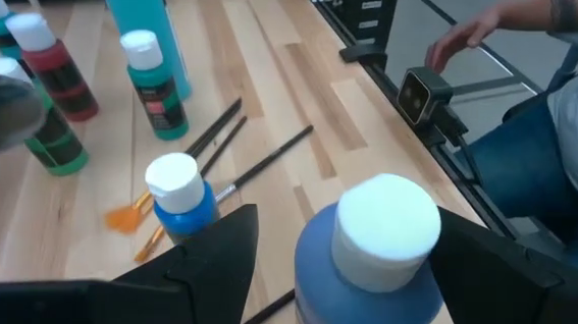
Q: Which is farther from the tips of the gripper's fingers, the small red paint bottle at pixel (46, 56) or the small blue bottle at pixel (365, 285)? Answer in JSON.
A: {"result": "small red paint bottle"}
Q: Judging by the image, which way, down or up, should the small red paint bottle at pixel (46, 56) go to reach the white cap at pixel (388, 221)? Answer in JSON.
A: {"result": "down"}
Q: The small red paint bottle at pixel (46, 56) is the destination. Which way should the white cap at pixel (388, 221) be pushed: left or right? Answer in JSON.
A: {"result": "left"}
